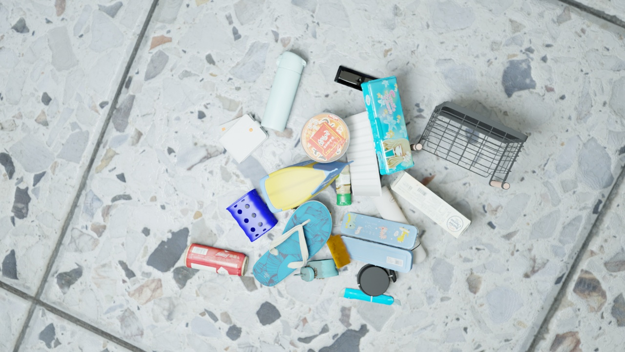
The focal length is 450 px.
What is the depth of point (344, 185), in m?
1.18
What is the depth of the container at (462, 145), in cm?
111.2
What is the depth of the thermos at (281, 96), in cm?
119.2
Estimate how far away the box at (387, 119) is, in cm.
111.6
